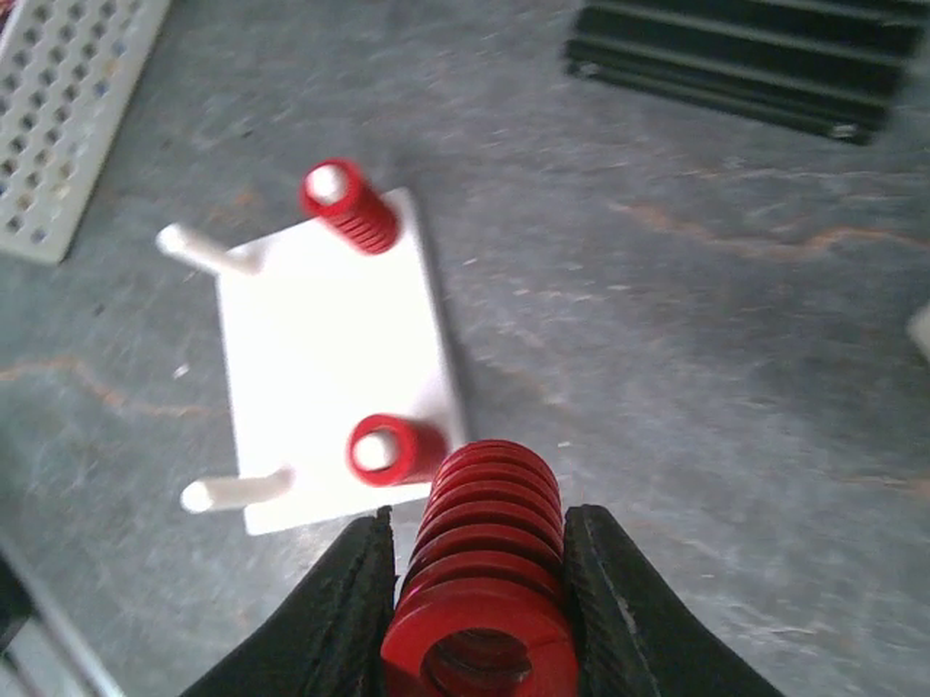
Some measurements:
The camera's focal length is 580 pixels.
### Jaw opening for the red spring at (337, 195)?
0.026 meters

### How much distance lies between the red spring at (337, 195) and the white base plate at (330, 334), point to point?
0.081 meters

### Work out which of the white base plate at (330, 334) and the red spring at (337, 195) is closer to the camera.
the red spring

